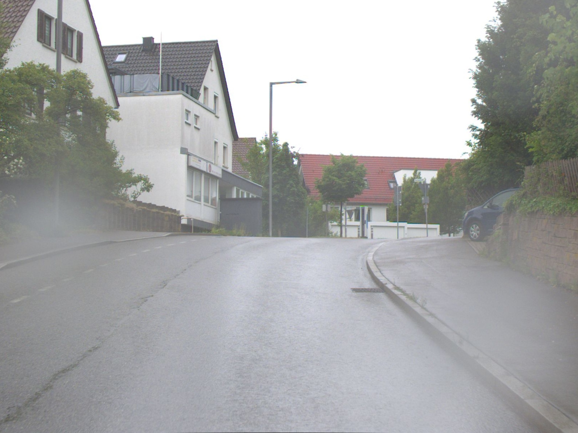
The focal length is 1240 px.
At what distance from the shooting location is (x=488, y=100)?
40.1 m

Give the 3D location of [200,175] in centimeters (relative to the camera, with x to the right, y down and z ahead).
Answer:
(-428, -199, 6006)

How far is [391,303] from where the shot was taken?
18.0m

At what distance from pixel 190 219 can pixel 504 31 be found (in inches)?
653

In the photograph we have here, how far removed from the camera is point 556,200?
1966 cm

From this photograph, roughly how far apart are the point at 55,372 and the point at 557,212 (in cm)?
1081

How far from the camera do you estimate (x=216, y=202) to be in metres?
62.6

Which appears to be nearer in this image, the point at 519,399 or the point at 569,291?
the point at 519,399

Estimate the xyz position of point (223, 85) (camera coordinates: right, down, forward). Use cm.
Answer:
(-373, -735, 6988)

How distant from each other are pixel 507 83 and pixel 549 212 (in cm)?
1842

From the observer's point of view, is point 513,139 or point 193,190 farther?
point 193,190

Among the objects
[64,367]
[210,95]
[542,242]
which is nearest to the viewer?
[64,367]

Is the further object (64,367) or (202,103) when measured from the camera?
(202,103)

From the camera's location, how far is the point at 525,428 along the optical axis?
333 inches

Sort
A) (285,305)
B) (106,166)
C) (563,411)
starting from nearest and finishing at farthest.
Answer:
(563,411) → (285,305) → (106,166)

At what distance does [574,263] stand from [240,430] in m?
11.0

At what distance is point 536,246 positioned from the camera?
21.3 m

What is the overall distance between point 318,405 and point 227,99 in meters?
62.7

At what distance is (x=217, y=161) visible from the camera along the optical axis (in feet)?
205

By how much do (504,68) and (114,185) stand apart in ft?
44.5

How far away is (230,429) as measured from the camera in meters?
8.25

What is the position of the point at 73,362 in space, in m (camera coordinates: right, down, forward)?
(-1.92, 1.29, 11.00)

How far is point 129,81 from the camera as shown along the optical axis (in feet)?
202
